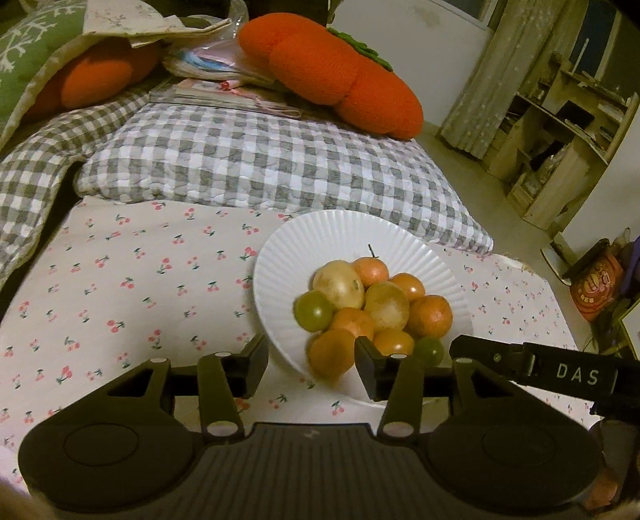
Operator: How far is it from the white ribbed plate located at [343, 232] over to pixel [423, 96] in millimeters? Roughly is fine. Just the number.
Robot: 2170
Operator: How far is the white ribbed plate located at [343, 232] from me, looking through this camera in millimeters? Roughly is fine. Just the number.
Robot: 308
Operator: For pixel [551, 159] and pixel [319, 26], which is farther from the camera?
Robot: pixel [551, 159]
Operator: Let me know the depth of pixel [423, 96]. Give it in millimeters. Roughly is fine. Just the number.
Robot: 1844
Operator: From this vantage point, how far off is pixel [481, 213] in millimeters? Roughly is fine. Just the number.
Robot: 1394
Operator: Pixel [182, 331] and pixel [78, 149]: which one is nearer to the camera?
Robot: pixel [182, 331]
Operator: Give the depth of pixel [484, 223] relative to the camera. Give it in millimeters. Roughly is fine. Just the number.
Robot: 1331
